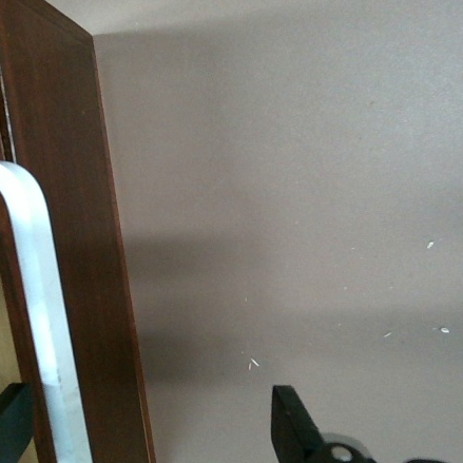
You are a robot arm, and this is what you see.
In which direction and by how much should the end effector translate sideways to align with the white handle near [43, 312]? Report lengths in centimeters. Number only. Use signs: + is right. -3.5
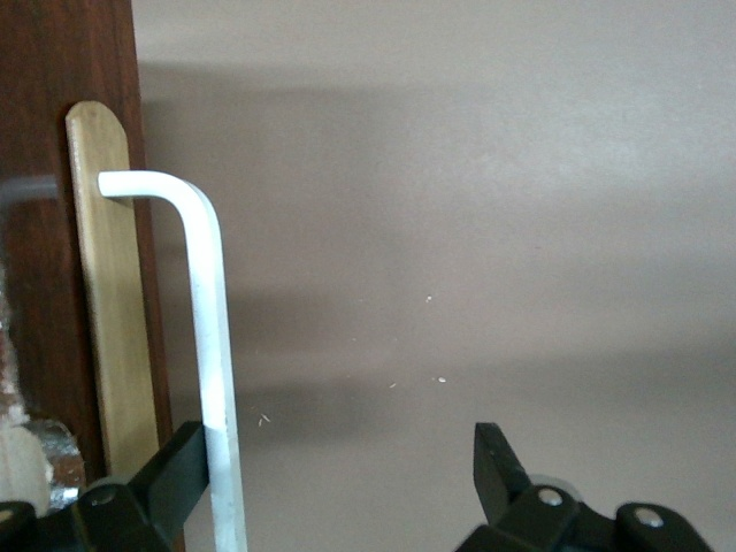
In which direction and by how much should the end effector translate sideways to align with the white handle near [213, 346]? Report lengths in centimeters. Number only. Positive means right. -3.9
